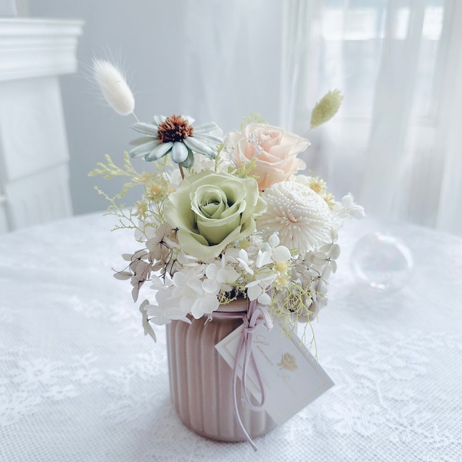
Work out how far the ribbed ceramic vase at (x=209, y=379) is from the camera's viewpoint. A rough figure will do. 41 cm.
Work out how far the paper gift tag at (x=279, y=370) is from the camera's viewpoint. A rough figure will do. 41 cm.
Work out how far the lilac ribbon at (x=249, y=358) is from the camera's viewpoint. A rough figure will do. 40 cm.
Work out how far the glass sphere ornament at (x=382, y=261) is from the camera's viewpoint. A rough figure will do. 58 cm.
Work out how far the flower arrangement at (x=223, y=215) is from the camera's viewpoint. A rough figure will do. 36 cm.
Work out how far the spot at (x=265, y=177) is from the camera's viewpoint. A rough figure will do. 40 cm.
